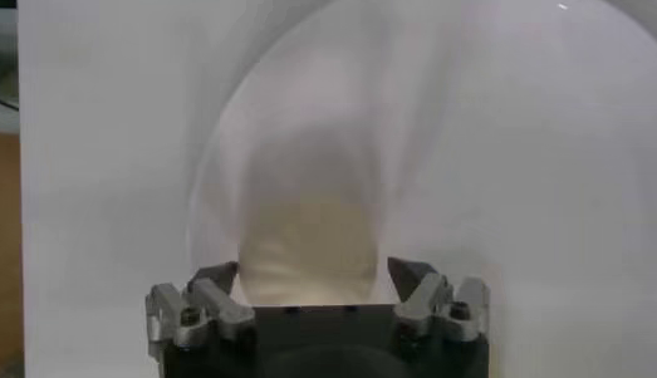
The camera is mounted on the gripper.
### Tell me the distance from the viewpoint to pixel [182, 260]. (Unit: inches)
10.2in

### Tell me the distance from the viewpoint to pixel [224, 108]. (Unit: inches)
10.1in

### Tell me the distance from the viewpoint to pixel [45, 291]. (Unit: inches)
9.9in

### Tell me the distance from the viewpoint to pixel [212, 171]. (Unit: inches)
9.2in

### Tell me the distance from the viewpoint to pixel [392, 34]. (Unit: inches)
9.6in

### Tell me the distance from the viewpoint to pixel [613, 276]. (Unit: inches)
10.9in

